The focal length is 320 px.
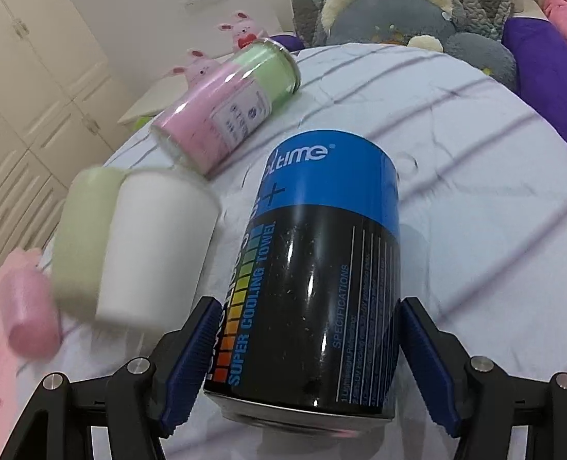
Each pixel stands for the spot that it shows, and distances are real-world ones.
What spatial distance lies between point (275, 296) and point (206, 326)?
27 mm

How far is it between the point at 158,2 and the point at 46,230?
1372mm

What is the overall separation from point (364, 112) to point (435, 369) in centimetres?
19.9

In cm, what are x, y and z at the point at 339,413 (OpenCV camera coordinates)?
(1.4, 4.8, 7.3)

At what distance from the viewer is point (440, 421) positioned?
6.4 cm

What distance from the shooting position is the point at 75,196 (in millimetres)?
202

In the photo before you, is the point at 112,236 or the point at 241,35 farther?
the point at 241,35

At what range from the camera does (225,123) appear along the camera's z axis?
0.24 m

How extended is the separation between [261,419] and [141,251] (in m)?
0.11

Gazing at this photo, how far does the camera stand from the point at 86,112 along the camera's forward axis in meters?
1.58

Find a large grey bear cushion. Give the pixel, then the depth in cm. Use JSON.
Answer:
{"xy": [396, 14], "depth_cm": 58.5}

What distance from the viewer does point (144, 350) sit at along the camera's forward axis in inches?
7.00

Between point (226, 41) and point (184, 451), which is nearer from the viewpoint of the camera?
point (184, 451)

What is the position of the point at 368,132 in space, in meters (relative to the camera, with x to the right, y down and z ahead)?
(0.059, -0.068, 0.210)

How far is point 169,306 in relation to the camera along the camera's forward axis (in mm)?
152

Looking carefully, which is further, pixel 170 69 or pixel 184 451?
pixel 170 69

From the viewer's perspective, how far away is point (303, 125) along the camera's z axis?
9.75 inches

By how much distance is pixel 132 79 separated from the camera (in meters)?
1.72
